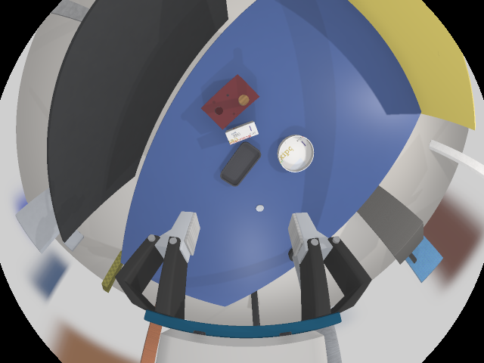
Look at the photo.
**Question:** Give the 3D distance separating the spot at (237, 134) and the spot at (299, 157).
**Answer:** 17 centimeters

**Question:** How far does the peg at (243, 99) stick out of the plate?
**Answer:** 5 centimeters

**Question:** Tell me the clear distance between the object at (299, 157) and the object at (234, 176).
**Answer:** 4 centimeters

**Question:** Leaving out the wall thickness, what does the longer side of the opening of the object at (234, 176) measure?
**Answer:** 10 centimeters

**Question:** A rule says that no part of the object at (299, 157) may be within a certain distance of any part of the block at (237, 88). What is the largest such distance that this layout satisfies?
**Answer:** 11 centimeters

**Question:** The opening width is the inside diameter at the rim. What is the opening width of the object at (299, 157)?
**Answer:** 9 centimeters

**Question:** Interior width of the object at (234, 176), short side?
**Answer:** 5 centimeters

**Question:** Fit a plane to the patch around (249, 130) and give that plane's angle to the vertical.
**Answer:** 90°

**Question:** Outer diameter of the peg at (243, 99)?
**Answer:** 2 centimeters

